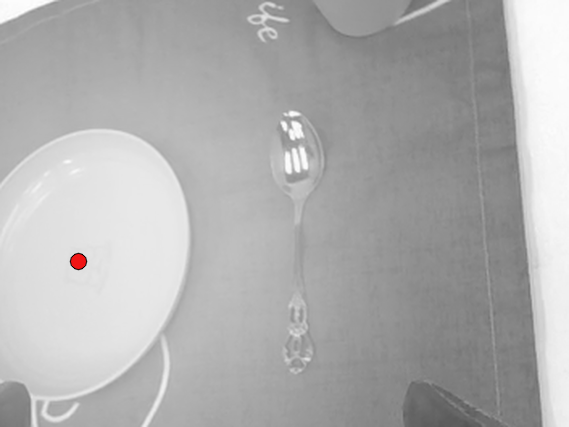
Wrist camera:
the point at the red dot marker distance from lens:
18 in
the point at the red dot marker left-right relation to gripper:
left
